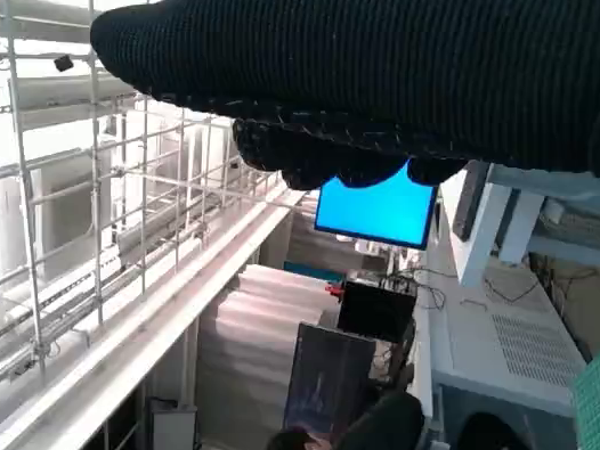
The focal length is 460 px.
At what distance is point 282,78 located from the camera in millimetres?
66

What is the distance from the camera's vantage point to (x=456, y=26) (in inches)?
2.21

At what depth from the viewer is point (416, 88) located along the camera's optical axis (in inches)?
2.34

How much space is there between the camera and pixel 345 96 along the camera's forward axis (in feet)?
0.209

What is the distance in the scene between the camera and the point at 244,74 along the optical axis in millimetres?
68

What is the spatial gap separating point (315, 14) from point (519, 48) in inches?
1.03

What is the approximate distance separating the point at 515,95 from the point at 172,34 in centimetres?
5.0

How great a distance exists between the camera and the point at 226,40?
0.067 m

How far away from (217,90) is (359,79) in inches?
0.91

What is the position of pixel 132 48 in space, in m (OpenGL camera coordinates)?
(-0.027, 0.028, -0.074)

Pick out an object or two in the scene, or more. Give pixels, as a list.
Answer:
- blue screen [380,212]

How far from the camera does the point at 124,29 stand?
7.5 centimetres

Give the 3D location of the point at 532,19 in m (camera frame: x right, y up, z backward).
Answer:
(0.027, 0.024, -0.053)

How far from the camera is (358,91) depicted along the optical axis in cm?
6.2
